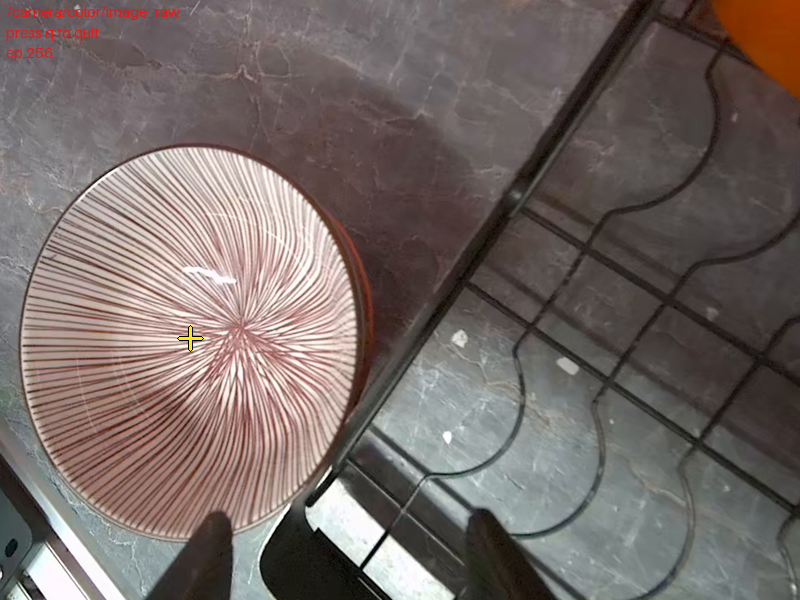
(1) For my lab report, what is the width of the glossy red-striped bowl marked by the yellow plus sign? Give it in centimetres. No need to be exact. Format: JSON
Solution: {"estimate_cm": 12}
